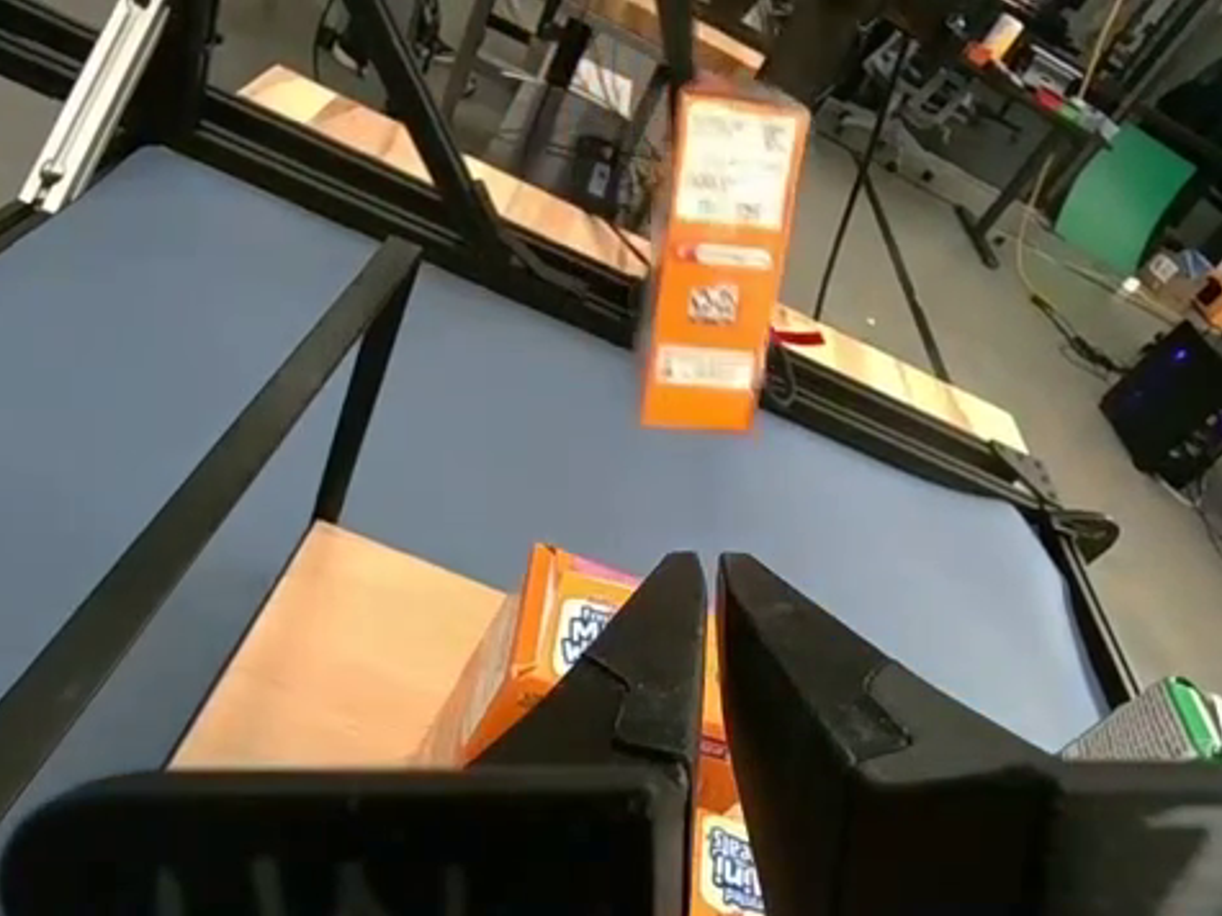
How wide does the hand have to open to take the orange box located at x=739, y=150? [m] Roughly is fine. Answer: 0.04 meters
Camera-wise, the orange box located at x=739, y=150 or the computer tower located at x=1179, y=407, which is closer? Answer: the orange box
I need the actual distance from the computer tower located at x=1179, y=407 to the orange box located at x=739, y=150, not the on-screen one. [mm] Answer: 3629 millimeters
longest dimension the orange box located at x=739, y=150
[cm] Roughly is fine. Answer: 12 centimeters
